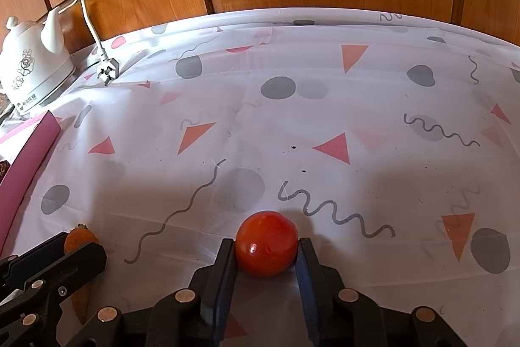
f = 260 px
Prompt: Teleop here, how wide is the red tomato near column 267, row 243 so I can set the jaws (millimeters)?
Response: Roughly 27 mm

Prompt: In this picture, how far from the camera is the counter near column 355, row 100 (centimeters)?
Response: Roughly 19.8 cm

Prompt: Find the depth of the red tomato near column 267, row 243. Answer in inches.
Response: Roughly 4.2 in

